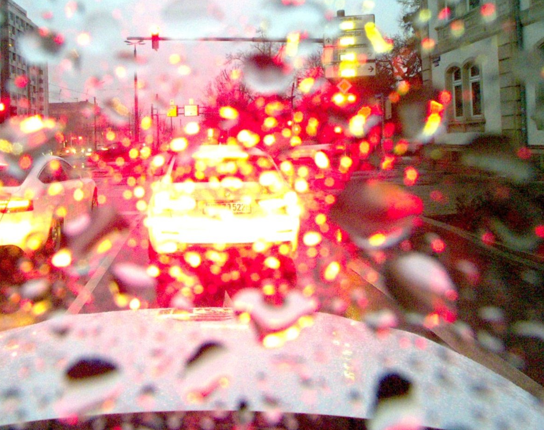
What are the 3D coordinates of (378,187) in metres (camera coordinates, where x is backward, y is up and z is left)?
(-14.15, 0.88, -2.95)

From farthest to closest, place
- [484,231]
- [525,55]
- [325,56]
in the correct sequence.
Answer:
[325,56] → [525,55] → [484,231]

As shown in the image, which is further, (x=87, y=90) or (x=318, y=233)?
(x=87, y=90)

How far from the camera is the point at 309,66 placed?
54.0ft

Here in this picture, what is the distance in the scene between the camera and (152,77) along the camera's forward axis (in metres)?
64.1

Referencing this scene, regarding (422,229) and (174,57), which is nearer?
(422,229)

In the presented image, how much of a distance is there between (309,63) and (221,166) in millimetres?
12565

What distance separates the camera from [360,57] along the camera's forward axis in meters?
16.3

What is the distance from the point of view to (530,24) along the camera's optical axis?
1372cm

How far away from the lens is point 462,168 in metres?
17.5

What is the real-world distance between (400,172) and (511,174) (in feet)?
10.6

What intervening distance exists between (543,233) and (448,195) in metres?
5.22

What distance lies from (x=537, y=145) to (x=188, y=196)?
12.5m

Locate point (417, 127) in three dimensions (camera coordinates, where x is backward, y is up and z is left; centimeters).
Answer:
(-1653, 307, -484)

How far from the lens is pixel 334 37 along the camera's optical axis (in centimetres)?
1614

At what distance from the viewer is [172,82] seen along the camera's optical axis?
65032 millimetres

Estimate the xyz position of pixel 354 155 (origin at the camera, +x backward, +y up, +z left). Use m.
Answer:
(-37.70, 4.87, -6.26)

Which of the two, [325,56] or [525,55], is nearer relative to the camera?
[525,55]

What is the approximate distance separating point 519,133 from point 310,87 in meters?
6.46

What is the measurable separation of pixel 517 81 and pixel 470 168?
139 inches

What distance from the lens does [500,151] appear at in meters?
15.4

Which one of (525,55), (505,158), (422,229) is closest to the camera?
(422,229)

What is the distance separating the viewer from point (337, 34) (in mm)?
16131
